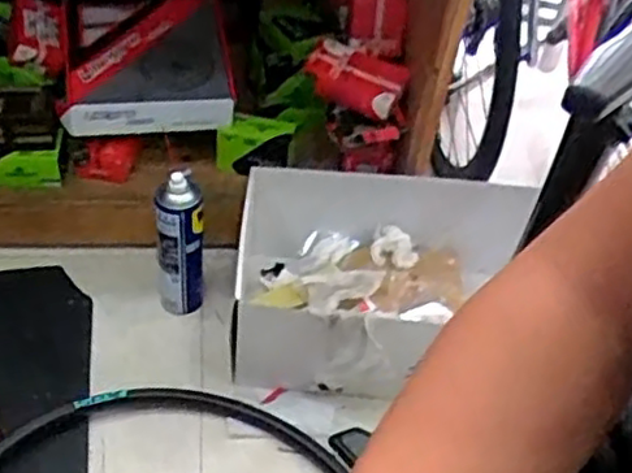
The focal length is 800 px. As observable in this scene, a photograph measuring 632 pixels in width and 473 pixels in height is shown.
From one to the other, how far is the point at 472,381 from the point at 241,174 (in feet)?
3.220

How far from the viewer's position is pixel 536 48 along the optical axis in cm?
168.1

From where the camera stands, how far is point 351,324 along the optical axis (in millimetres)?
985

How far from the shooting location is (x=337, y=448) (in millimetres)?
1057

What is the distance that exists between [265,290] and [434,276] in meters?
0.255

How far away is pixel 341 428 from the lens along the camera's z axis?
107.0 centimetres

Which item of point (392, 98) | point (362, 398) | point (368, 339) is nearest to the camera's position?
point (368, 339)

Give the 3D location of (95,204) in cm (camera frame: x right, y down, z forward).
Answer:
(-34.3, -5.1, 122.5)

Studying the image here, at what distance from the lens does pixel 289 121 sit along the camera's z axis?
51.35 inches

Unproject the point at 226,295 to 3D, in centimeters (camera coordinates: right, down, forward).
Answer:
(-14.2, 9.4, 127.1)

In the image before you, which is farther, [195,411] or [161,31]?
[161,31]

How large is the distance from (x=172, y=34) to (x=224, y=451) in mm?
687

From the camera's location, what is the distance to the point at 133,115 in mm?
1192

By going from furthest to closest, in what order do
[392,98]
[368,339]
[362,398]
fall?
[392,98], [362,398], [368,339]

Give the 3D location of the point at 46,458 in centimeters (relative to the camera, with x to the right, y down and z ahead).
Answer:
(-34.2, 28.2, 96.8)

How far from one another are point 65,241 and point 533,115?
1032 millimetres

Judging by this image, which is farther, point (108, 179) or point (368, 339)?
point (108, 179)

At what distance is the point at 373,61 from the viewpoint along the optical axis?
126.4 centimetres

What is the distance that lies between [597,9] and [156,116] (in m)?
0.684

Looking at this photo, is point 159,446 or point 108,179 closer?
point 159,446

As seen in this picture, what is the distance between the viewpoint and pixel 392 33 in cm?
127.5

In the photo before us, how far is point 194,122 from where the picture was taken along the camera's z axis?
1239 millimetres

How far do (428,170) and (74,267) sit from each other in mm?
572
